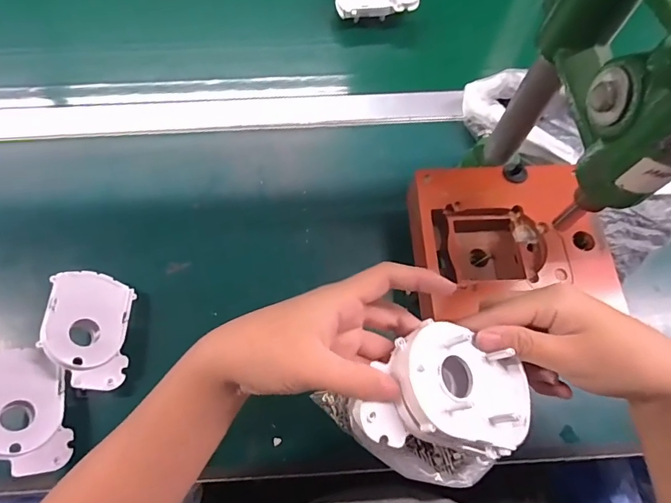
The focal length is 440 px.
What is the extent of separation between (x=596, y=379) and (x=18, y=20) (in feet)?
4.08

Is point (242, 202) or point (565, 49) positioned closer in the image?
point (565, 49)

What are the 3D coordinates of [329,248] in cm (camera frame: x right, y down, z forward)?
(-0.7, -0.3, 43.7)

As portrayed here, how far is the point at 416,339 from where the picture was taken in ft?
0.83

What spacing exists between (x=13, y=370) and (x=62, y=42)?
951 millimetres

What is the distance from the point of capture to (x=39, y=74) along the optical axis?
1.01 m

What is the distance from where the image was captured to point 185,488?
277mm

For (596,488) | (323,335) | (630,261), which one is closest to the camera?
(323,335)

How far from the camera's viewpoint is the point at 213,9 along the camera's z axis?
3.486ft

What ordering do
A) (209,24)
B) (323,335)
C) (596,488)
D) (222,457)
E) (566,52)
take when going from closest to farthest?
(323,335) → (566,52) → (222,457) → (596,488) → (209,24)

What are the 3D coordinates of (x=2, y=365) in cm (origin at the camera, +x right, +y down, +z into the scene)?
(-27.4, 9.3, 34.7)

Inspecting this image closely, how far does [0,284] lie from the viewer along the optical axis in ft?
1.32

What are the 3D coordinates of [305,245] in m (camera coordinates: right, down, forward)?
(-0.032, -0.006, 0.438)

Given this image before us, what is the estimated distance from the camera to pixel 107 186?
17.57 inches

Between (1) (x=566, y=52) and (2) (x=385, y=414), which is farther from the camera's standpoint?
(1) (x=566, y=52)

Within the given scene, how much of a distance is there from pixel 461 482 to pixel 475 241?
0.20 metres

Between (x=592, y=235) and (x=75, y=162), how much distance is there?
0.50m

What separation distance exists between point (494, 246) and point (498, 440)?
19.1 cm

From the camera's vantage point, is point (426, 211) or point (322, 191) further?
point (322, 191)

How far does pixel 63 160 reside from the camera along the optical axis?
1.486 feet

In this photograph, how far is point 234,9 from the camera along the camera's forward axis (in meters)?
1.08

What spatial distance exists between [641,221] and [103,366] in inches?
19.90

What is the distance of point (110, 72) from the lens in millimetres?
1053
